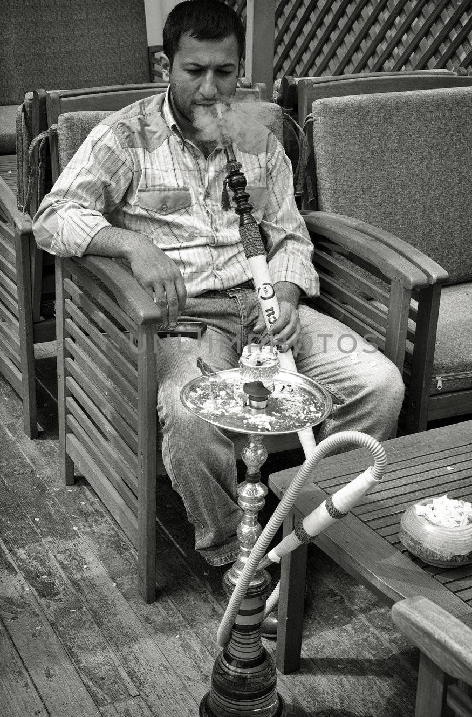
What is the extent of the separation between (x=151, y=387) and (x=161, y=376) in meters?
0.11

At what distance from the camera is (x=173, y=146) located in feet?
7.33

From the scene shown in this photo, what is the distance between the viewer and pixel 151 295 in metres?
2.03

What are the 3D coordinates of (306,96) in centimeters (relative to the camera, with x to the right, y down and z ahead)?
(21, -79, 268)

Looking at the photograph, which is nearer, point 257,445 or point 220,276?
point 257,445

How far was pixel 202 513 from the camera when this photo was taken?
2044 mm

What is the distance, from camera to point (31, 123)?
249cm

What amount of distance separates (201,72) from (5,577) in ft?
4.28

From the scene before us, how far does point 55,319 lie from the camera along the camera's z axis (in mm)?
2674

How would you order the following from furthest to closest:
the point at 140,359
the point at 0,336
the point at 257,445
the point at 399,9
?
the point at 399,9, the point at 0,336, the point at 140,359, the point at 257,445

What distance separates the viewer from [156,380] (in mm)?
1981

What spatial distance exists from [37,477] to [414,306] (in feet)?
3.85

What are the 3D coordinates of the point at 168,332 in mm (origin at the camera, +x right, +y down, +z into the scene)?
(-169, -65, 2251)

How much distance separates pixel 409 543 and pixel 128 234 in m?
0.98

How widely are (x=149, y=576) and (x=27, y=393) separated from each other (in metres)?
0.85

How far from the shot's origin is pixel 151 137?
87.6 inches

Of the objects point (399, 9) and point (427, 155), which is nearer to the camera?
point (427, 155)

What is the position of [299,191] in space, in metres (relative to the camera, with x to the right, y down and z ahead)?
(0.19, -0.49, 2.62)

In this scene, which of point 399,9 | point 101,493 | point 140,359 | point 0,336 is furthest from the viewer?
point 399,9

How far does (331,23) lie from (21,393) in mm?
2582

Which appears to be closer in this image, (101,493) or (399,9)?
(101,493)

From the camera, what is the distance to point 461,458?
191 centimetres

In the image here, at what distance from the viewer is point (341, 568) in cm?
230
